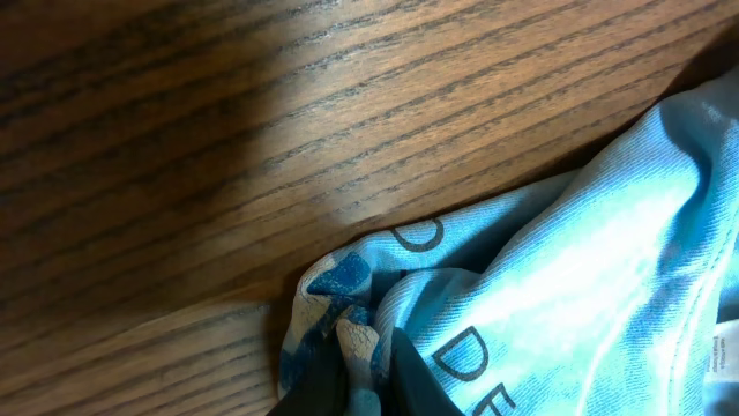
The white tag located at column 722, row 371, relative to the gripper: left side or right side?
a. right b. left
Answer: a.
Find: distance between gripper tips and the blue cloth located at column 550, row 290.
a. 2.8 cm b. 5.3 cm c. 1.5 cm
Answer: b.
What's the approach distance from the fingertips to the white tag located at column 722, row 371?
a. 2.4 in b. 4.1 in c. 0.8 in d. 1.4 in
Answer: c.
